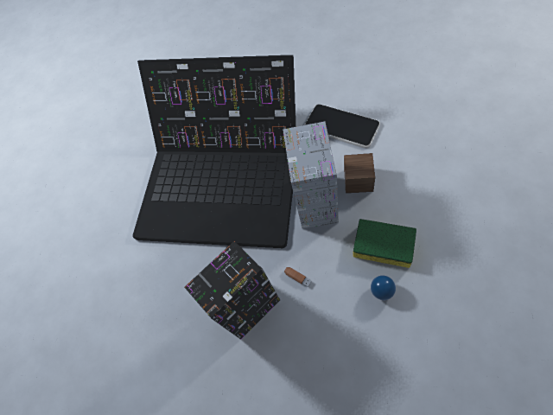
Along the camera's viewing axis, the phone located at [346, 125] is 82.7 cm out.
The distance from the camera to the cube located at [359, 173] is 72.2 cm.
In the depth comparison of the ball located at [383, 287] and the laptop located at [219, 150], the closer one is the ball.
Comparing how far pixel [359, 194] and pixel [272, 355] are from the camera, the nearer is pixel [272, 355].
